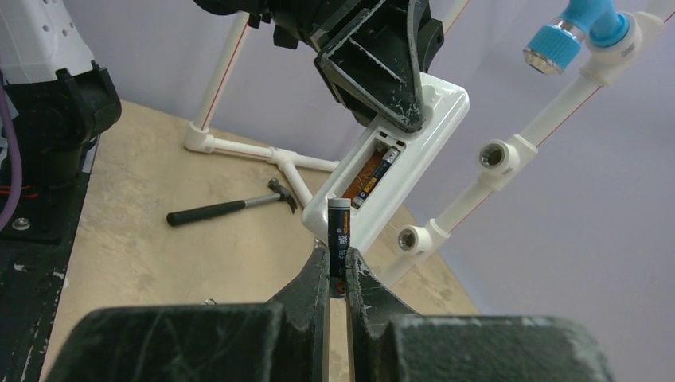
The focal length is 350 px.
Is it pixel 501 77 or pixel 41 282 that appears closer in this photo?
pixel 41 282

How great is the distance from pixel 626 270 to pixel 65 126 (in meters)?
0.806

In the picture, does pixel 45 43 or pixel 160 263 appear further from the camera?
pixel 160 263

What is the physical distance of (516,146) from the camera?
36.4 cm

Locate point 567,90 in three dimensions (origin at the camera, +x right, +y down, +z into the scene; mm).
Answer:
(224, -105, 342)

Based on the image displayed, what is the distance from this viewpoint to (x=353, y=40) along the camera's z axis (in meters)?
0.229

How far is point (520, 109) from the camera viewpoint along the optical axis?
773 millimetres

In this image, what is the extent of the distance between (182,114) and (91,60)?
1.169 feet

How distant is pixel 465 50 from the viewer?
84.3 centimetres

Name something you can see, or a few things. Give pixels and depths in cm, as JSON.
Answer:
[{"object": "dark battery", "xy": [340, 235], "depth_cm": 13.9}, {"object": "remote", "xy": [403, 171], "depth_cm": 20.7}, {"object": "hammer", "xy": [231, 205], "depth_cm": 53.4}]

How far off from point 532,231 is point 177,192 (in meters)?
0.666

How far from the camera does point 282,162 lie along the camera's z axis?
71.6 centimetres

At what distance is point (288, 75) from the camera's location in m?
0.729

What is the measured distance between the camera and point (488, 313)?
73.0 cm

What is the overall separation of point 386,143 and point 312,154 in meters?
0.684

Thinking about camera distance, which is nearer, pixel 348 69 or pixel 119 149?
pixel 348 69

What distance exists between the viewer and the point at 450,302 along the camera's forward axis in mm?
688

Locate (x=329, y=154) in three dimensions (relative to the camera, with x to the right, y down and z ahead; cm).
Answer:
(-3.7, -10.8, 91.1)
